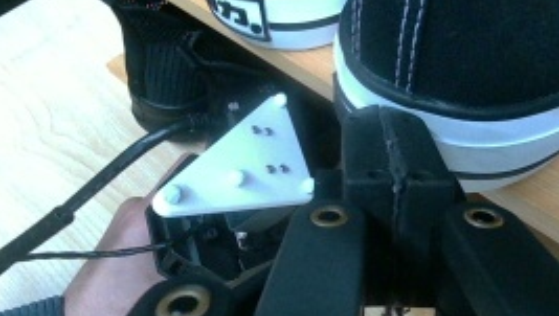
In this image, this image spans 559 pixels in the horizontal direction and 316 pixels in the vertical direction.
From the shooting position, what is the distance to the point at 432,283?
8.4cm

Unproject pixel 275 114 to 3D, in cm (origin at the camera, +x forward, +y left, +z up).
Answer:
(22.1, 0.1, 2.2)

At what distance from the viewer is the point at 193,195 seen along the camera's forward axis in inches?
6.74

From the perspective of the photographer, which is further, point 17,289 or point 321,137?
point 17,289

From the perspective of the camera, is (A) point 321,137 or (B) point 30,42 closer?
(A) point 321,137

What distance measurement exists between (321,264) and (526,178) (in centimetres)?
7.8

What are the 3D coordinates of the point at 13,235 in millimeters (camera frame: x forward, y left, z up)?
(369, 197, -57)

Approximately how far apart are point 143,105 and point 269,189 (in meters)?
0.195

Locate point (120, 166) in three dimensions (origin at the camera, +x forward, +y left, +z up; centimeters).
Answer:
(22.2, 7.3, -0.3)

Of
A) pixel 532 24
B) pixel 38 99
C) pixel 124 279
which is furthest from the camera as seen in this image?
pixel 38 99

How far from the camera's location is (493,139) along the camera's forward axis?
9.1 cm

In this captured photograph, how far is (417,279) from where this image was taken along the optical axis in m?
0.085

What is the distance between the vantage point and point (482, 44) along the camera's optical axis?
0.097 m

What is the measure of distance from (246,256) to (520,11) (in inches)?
6.88

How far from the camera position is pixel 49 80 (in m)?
0.458

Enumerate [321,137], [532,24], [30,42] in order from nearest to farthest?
[532,24] → [321,137] → [30,42]

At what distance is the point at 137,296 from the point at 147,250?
51 mm

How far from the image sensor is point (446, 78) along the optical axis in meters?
0.090

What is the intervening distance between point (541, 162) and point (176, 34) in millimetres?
254

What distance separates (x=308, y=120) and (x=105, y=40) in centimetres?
32.9

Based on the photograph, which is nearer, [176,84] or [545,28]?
[545,28]

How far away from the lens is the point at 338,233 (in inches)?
2.82

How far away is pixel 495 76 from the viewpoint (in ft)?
0.333
